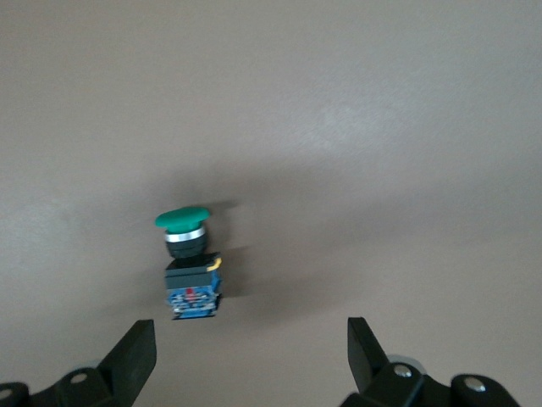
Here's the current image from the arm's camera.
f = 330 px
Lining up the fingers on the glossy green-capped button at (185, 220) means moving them 0.051 metres to the left and 0.041 metres up.
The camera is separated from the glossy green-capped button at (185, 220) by 0.233 metres.
